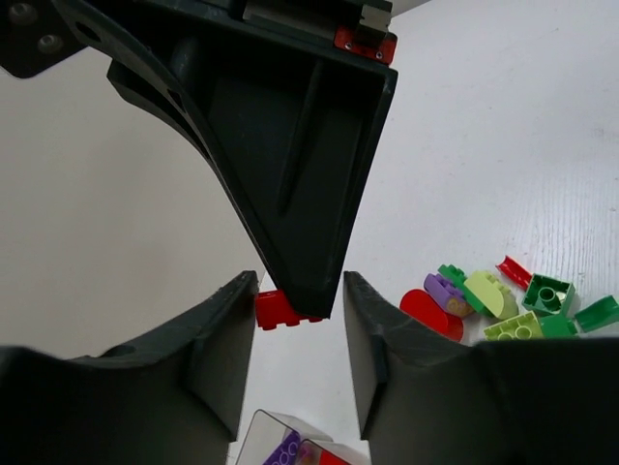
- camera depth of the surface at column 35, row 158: 15.6in
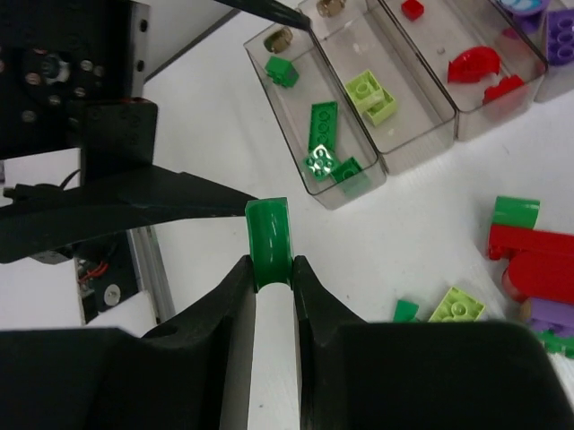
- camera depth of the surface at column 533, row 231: 11.5in
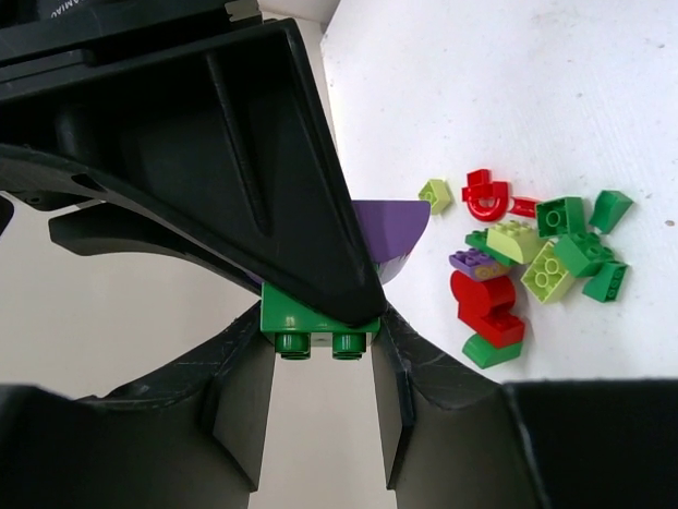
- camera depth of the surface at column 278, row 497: 23.2in
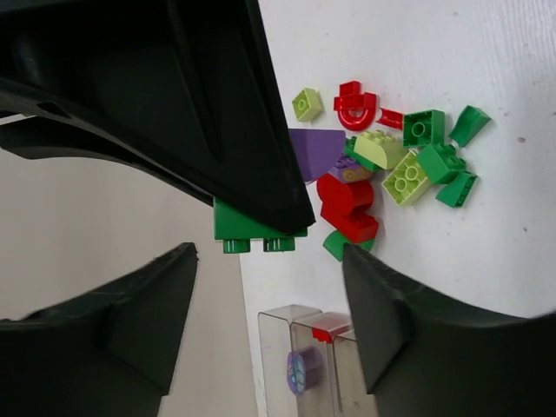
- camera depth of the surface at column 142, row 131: 4.0in
